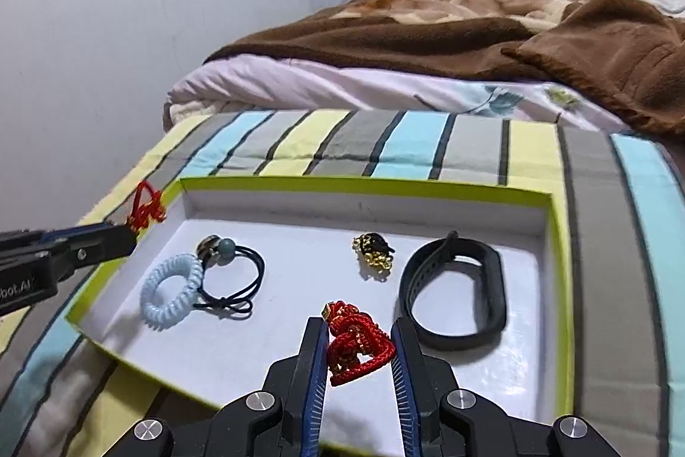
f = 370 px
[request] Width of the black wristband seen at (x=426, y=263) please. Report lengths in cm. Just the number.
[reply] 5.3
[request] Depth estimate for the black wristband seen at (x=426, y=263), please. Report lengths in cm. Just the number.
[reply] 19.3
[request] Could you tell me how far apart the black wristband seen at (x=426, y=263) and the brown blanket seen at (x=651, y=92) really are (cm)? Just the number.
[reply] 45.0
